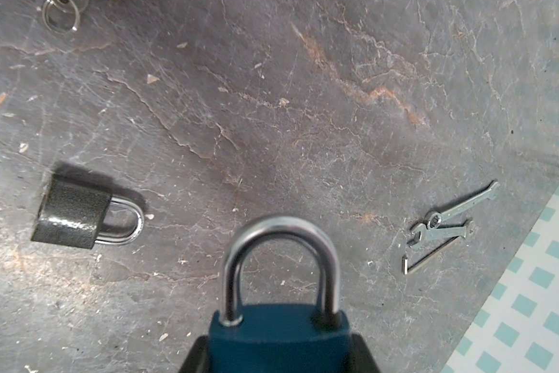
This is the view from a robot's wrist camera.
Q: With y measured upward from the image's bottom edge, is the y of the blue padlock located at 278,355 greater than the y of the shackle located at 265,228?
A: No
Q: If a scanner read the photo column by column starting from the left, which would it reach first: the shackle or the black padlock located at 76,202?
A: The black padlock
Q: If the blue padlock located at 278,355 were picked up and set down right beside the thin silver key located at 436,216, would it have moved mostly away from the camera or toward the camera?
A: Away from the camera
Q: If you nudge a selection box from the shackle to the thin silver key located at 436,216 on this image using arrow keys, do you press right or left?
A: Right
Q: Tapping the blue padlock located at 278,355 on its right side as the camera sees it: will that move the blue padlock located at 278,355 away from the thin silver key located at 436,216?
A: Yes
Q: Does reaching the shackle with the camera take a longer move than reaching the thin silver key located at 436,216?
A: No
